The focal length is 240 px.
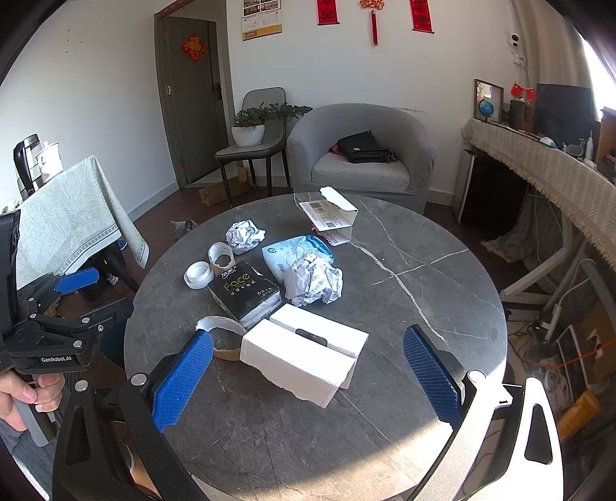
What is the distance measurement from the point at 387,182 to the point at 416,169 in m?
0.15

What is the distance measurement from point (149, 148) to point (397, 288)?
2409mm

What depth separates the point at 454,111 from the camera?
1.12 m

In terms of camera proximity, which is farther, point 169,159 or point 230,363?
point 169,159

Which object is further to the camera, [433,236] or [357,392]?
[433,236]

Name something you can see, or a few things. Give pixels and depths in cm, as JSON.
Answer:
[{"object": "round grey counter", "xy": [423, 269], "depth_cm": 27.5}, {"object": "torn white box", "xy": [303, 354], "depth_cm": 14.7}, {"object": "black tissue pack", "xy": [244, 289], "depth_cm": 23.4}]

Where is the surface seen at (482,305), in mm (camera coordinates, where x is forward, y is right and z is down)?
(219, 206, 54)

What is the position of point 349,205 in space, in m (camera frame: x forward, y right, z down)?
(0.309, 0.056, -0.072)

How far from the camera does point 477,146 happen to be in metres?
1.06

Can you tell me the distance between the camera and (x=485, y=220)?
4.049ft

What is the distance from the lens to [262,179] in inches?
73.49

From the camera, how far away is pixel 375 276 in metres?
0.27

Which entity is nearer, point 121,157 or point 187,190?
point 121,157

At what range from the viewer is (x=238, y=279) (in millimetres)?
246

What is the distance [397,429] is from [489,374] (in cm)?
10.7

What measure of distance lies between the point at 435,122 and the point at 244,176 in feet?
4.95

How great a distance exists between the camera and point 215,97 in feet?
7.13

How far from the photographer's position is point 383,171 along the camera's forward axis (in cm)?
104.4
